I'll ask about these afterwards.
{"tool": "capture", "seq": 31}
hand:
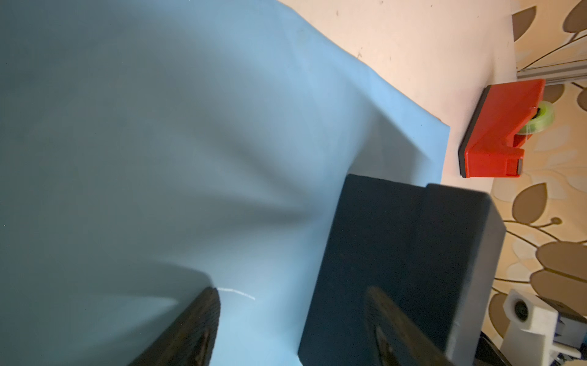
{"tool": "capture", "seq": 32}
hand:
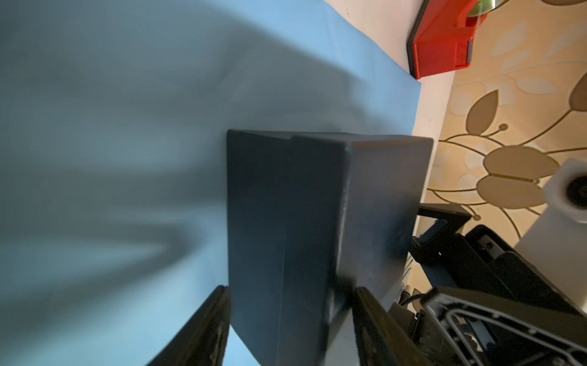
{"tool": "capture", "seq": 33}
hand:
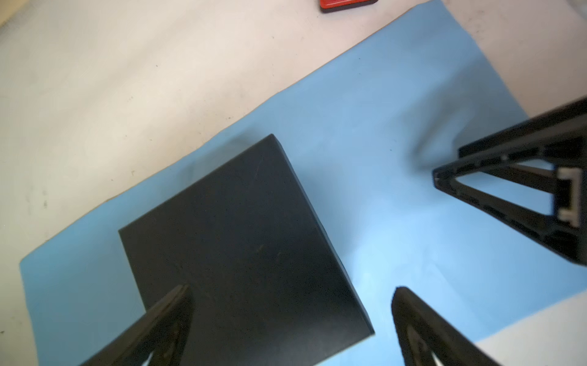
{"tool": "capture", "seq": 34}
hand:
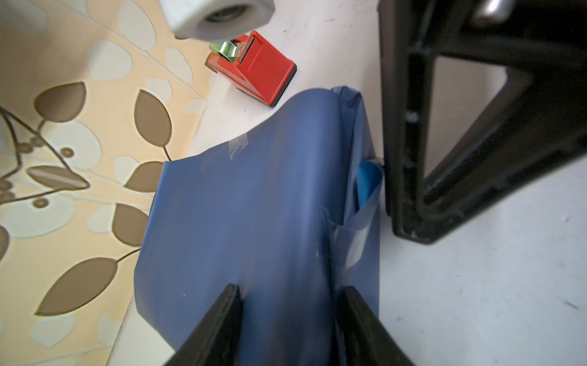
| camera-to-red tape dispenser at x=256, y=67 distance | 24.8 cm |
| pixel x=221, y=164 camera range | 16.0 cm |
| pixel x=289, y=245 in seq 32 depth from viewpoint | 9.0 cm |
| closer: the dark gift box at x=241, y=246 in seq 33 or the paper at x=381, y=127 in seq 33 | The dark gift box |
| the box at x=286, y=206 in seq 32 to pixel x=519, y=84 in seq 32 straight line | 75.2 cm |
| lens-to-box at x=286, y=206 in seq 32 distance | 8.8 cm |
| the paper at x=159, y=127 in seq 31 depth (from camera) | 7.5 cm |
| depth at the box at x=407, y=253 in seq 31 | 11.1 cm |
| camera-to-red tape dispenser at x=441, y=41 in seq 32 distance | 24.8 cm |
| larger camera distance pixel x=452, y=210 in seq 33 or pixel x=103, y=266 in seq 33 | Pixel x=103, y=266 in seq 33 |
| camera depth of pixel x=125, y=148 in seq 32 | 8.3 cm |
